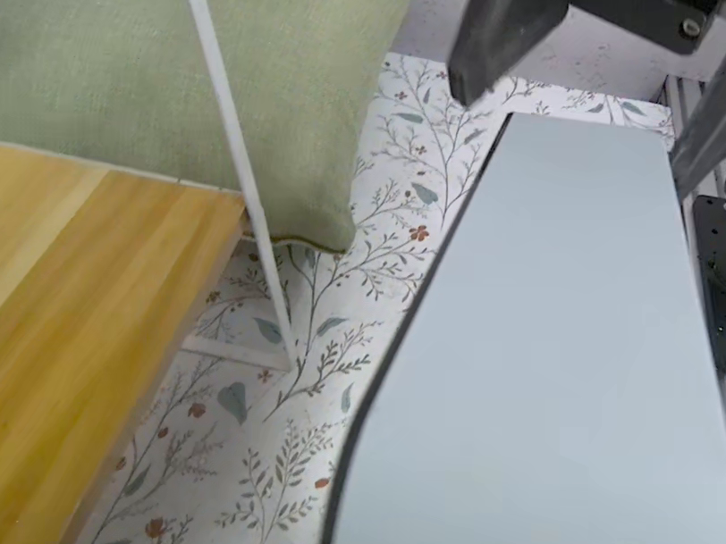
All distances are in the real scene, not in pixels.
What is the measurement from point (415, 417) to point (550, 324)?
2.2cm

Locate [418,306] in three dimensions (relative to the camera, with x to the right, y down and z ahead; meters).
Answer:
(0.008, 0.005, 0.082)

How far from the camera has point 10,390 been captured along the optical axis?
0.944 feet

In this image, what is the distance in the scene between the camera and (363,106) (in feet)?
1.734

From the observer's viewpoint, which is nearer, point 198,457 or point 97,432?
point 97,432

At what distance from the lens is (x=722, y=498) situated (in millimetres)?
55

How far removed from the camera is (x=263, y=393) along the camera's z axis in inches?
18.26

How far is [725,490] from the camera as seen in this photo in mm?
55

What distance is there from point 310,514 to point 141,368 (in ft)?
0.559

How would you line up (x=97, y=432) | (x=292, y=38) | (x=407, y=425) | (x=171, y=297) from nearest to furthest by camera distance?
(x=407, y=425), (x=97, y=432), (x=171, y=297), (x=292, y=38)

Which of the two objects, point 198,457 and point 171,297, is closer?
point 171,297

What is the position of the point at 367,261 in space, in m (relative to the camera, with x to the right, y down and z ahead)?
(0.009, -0.008, 0.534)

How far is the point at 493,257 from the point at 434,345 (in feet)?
0.067

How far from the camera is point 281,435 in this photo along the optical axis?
1.453ft

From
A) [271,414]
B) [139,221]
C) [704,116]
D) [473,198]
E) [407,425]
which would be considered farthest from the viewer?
[271,414]

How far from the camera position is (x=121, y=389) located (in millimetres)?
284

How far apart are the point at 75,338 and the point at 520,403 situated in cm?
27.1

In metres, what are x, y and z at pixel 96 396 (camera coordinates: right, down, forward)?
(-0.104, 0.049, 0.283)

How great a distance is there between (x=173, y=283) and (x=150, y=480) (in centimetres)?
17.3

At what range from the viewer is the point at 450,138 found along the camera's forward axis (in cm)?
62.7

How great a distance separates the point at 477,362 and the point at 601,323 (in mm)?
18

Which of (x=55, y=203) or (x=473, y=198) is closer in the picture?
(x=473, y=198)

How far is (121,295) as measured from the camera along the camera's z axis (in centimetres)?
31.4
